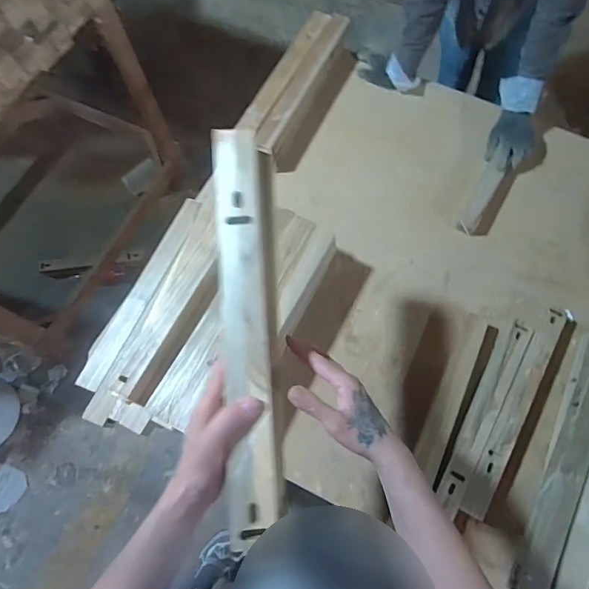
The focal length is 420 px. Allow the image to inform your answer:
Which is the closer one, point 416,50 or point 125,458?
point 416,50

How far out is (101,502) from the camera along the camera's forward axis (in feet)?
4.766

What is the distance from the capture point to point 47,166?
1843 mm

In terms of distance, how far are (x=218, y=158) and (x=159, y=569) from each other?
17.13 inches

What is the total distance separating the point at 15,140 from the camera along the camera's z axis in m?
1.798

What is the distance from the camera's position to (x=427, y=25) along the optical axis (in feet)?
3.308

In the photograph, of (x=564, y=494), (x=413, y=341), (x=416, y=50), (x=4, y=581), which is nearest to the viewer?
(x=564, y=494)

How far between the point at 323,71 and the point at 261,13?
61.02 inches

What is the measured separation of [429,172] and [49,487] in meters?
1.537

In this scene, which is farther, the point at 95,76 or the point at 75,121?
the point at 95,76

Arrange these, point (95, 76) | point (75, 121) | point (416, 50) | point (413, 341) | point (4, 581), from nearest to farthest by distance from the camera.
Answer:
point (413, 341) < point (416, 50) < point (4, 581) < point (75, 121) < point (95, 76)

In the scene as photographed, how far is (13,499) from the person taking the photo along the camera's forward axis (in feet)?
4.813

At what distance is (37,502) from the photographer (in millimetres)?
1445

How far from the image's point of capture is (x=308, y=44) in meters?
1.084

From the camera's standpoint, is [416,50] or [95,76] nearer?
[416,50]

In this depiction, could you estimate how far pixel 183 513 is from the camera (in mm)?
421

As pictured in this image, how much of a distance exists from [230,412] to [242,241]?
7.26 inches

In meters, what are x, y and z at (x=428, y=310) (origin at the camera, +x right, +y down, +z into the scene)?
(0.293, 0.036, 0.900)

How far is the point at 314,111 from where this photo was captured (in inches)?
43.08

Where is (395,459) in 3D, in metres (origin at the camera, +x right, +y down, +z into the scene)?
(0.110, 0.179, 0.445)

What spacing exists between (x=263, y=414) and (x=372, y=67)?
106.5 centimetres

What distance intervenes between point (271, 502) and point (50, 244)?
1.785 metres

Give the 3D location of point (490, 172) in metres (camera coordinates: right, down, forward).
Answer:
(0.466, -0.287, 0.987)
